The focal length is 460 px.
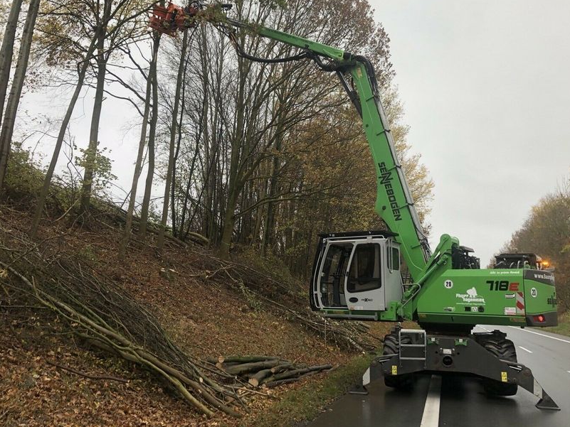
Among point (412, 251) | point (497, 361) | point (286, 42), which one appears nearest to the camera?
point (497, 361)

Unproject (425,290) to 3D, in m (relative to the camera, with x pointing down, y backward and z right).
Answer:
(1.60, -9.68, 2.89)

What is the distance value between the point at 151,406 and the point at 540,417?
6014 millimetres

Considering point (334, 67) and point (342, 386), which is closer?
point (342, 386)

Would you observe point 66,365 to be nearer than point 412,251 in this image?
Yes

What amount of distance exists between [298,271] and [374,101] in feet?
53.5

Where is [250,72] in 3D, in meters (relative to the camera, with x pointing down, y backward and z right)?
(-5.87, -19.01, -1.42)

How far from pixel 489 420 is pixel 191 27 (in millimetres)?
10597

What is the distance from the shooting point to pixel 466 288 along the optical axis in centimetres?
927

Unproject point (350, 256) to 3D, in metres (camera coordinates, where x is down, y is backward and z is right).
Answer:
(0.93, -10.20, 1.43)

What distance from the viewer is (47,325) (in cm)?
709

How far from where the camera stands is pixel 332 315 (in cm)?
1038

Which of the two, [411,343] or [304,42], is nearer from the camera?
[411,343]

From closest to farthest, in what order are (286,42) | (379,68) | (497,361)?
(497,361) < (286,42) < (379,68)

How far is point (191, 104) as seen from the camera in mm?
21584

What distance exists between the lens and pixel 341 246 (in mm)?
10341

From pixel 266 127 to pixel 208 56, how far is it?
16.5ft

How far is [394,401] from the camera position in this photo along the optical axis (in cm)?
856

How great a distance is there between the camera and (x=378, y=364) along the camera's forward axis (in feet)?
29.6

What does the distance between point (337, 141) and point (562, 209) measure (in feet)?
112

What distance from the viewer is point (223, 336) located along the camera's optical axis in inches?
429

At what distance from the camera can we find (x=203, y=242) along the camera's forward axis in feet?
68.7

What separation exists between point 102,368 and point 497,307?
710 centimetres
